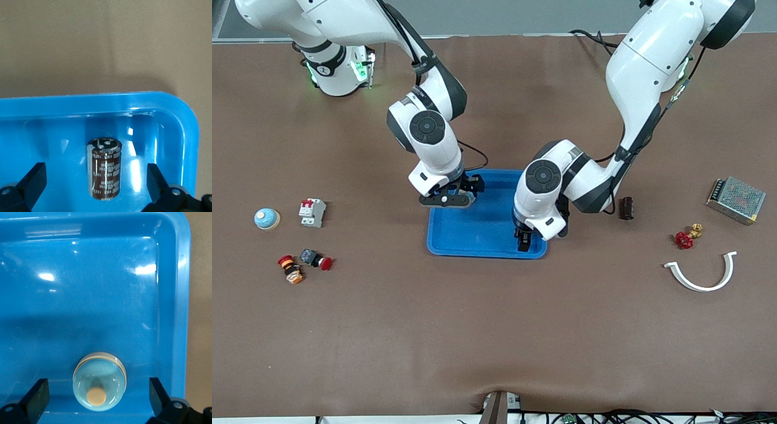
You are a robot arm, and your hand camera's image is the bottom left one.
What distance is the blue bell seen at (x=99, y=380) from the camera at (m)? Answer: approximately 0.178 m
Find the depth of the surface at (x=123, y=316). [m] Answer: approximately 0.200 m
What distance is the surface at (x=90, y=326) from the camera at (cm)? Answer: approximately 20.5 cm
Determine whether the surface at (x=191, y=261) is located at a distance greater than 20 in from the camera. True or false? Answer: false
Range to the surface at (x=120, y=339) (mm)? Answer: approximately 205 mm
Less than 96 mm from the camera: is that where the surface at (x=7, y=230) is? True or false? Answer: false
